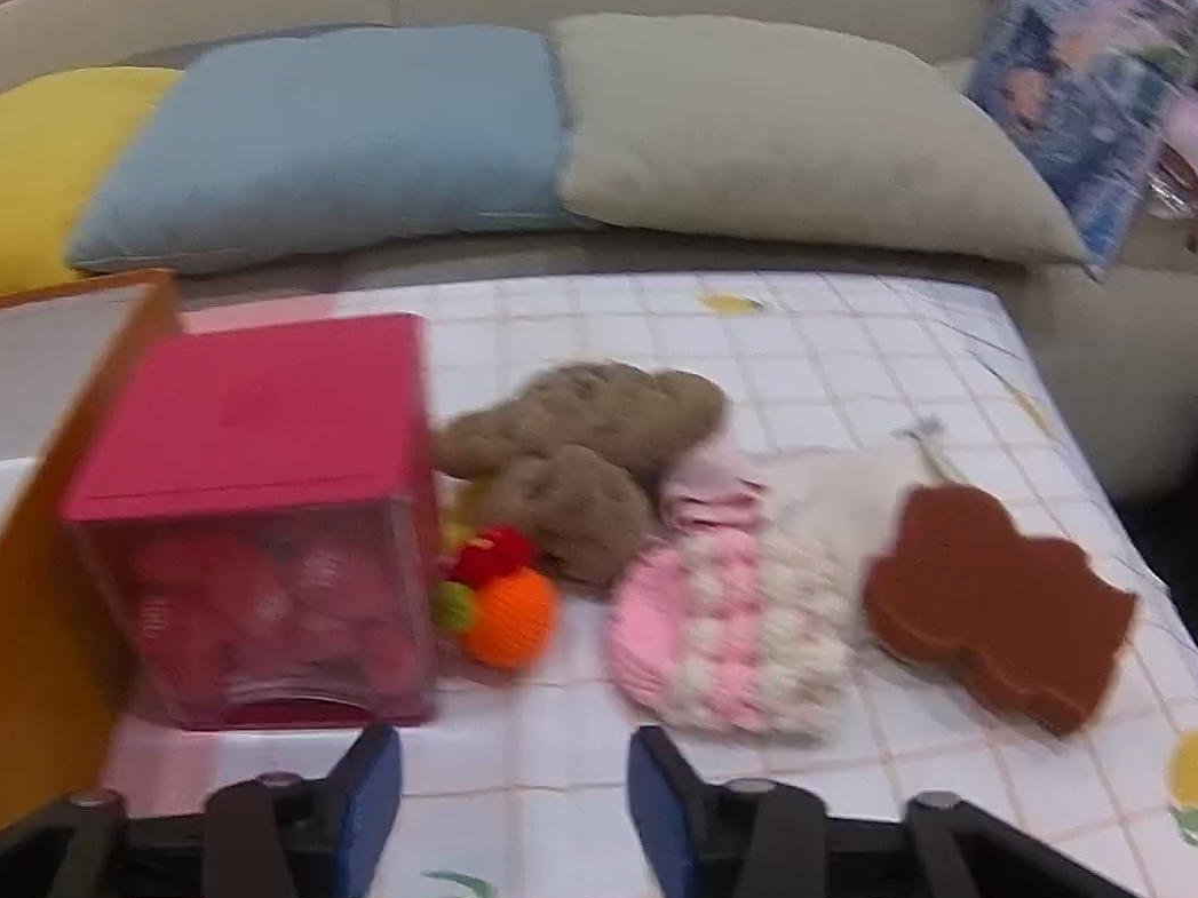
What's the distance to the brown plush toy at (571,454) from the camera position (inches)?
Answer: 14.9 in
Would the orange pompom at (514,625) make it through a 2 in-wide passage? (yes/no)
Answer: yes
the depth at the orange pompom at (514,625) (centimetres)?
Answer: 34.7 cm
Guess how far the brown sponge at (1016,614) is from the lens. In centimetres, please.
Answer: 31.9 cm
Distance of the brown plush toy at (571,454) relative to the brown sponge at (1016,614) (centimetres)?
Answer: 20.9 cm
